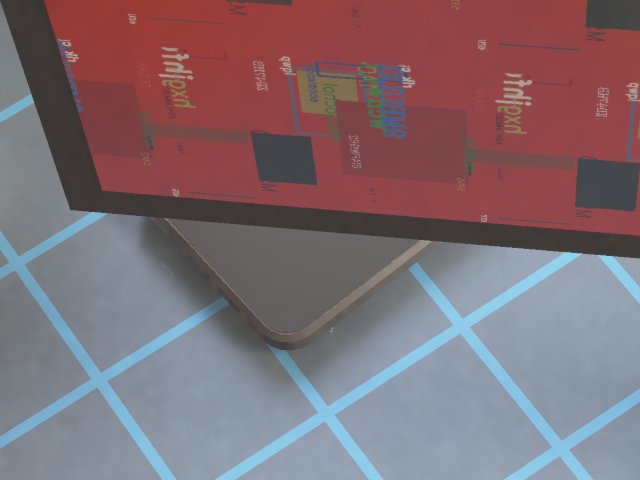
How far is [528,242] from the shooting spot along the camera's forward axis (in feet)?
1.60

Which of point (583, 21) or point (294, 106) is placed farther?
point (294, 106)

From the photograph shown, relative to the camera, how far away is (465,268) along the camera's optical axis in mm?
635

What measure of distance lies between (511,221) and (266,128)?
58 mm

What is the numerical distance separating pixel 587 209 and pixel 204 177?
0.08 meters

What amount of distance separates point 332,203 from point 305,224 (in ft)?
0.04

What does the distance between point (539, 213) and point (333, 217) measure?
4.5 cm

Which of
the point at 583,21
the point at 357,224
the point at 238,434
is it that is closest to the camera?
the point at 583,21

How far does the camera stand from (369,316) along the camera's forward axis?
0.63m

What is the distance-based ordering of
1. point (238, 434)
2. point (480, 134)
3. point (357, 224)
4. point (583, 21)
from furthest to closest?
1. point (238, 434)
2. point (357, 224)
3. point (480, 134)
4. point (583, 21)

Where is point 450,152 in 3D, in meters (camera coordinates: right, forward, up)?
(0.026, 0.458, 0.018)

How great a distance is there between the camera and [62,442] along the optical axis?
61.8cm

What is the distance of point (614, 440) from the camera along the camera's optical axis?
60.7 centimetres

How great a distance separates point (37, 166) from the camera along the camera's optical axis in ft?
2.17

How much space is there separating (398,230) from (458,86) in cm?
6.2

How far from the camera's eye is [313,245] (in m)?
0.63

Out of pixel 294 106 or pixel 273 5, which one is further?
pixel 294 106

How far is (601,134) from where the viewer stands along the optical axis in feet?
1.46

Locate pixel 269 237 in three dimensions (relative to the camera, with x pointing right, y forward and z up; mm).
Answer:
(-14, 635, 1)

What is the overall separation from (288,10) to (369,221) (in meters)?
0.08

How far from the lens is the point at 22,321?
63.7cm

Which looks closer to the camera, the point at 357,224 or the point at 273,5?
the point at 273,5

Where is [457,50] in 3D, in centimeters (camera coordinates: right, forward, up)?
(2.6, 42.5, 3.5)
